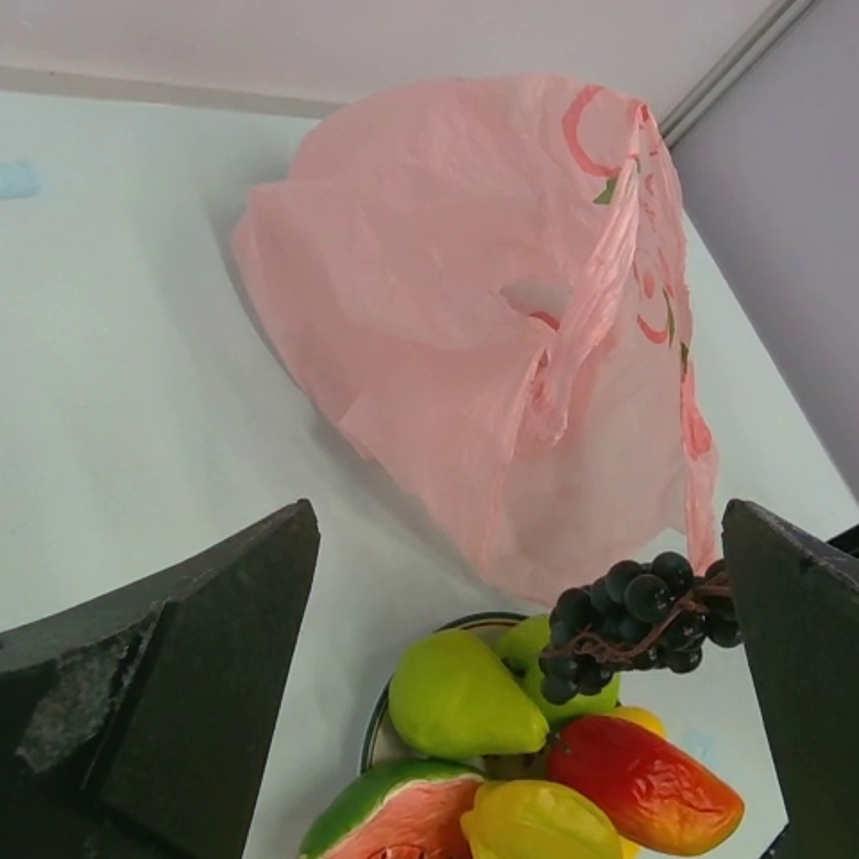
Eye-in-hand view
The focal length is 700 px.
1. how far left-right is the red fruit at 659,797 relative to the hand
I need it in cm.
About 7.4 cm to the right.
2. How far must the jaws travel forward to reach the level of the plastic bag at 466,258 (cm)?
23.8 cm in the pointing direction.
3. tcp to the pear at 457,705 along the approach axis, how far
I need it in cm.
4.3 cm along the approach axis.
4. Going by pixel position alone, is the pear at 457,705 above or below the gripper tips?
The pear at 457,705 appears below the gripper tips in the picture.
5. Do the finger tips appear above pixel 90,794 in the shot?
Yep.
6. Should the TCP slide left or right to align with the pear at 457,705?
For the pear at 457,705, it's left.
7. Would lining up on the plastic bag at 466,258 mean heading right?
Nope.
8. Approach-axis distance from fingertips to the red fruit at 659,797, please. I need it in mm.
6 mm forward.
